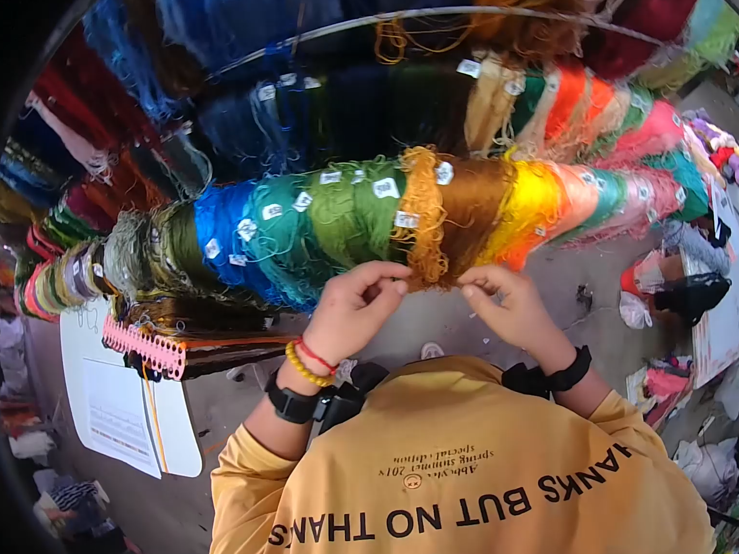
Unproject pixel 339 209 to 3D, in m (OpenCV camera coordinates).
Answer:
(-0.032, -0.069, 0.300)

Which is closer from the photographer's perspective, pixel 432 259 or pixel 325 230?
pixel 325 230

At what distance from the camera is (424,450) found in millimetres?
194

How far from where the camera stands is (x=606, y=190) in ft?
0.857

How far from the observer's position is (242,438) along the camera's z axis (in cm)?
25.9

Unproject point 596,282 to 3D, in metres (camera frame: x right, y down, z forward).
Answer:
(1.170, 0.022, 1.230)

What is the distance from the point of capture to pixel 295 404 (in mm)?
264

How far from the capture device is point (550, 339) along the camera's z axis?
0.865 ft

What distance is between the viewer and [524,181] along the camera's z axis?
276 millimetres

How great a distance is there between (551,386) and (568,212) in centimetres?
20.2

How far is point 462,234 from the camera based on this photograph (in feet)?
1.121

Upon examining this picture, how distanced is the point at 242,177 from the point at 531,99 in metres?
0.442

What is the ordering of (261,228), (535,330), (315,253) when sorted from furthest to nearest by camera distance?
1. (315,253)
2. (261,228)
3. (535,330)

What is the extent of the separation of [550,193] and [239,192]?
356 millimetres

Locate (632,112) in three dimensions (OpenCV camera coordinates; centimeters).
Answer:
(40.1, -28.0, 28.0)

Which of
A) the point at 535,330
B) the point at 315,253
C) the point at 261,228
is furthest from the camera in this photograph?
the point at 315,253

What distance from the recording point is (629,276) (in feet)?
3.644

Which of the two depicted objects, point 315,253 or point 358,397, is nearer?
point 358,397

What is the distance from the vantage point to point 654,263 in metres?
1.018

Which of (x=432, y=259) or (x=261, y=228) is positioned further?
(x=432, y=259)

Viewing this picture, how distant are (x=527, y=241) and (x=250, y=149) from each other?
1.367 ft

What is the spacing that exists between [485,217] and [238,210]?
27.4 cm

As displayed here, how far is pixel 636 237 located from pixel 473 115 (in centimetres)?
33.0
